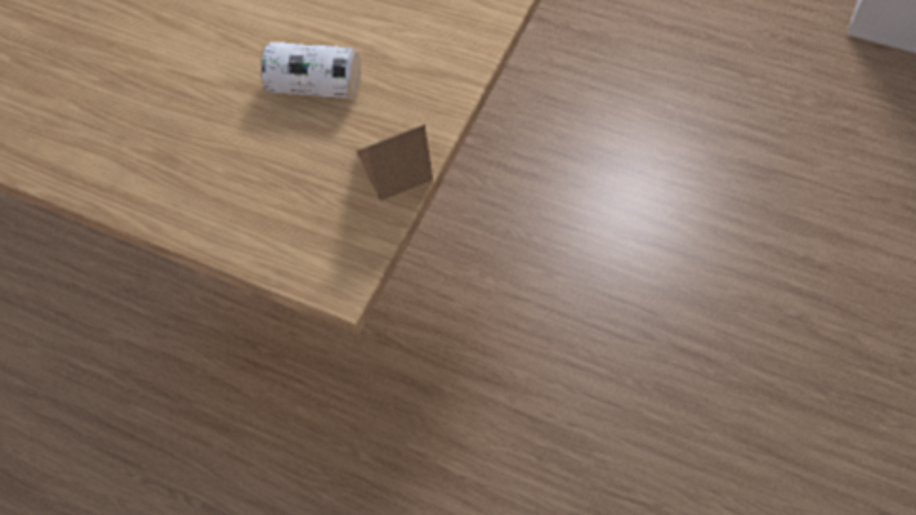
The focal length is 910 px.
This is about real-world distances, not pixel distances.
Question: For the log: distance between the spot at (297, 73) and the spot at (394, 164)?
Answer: 20.6 cm

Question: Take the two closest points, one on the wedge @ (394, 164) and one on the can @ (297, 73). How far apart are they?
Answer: 7.2 cm

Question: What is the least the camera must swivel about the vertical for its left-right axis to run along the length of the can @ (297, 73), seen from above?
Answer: 8°

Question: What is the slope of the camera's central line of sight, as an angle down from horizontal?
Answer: 61°

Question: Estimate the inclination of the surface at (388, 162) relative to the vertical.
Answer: 0°

